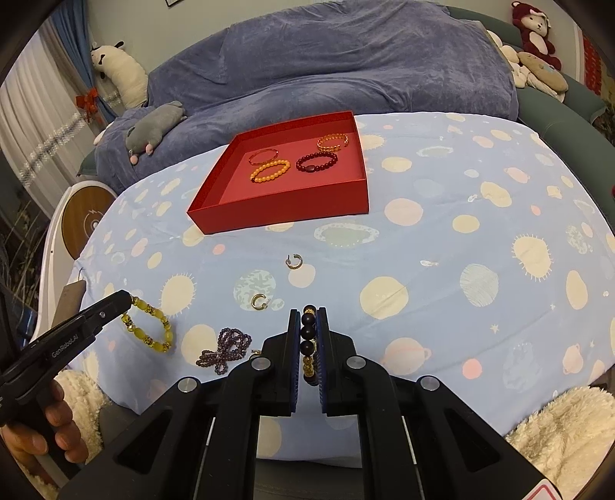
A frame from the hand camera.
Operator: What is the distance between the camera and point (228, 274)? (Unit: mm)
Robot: approx. 277 millimetres
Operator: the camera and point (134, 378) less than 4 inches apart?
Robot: nope
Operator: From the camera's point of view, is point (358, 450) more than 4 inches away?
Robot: yep
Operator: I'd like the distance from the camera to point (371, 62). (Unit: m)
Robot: approx. 0.867 metres
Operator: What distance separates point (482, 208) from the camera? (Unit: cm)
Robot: approx. 24.0 centimetres
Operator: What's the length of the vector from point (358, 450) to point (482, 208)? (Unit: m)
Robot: approx. 0.298 metres
